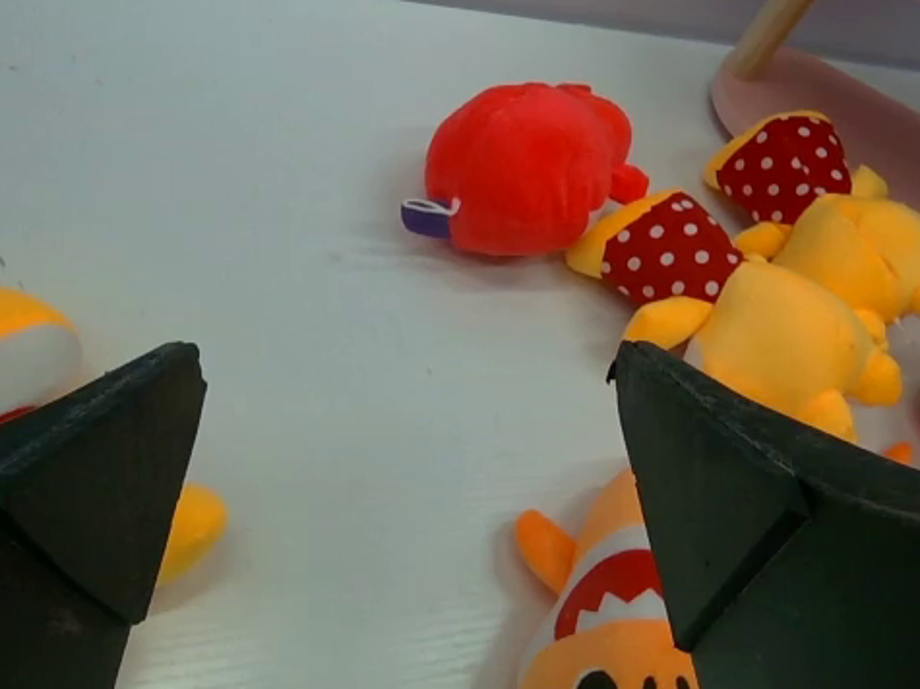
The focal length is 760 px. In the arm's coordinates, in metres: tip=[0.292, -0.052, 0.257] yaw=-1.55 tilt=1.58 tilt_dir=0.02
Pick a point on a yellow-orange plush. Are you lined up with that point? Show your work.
Yellow-orange plush: pixel (601, 660)
Where the gripper would land if lowered vertically: (295, 656)
Gap right in the picture ≈ 0.111 m
Gap up in the picture ≈ -0.013 m
Picture right, in the arm's axes = (cos(yaw), sin(yaw)) = (cos(-1.55), sin(-1.55)) = (0.021, -1.000)
Picture up, in the arm's axes = (-sin(yaw), cos(yaw)) = (1.000, 0.021)
Move = gap right · picture right + gap up · picture up = 0.111 · (0.021, -1.000) + (-0.013) · (1.000, 0.021) = (-0.011, -0.111) m
Goal = tip + move = (0.292, -0.052) + (-0.011, -0.111) = (0.281, -0.163) m
Distance to move = √((-0.011)² + (-0.111)²) = 0.112 m
Lined up (within 0.02 m)? 0.112 ≥ 0.02, so no
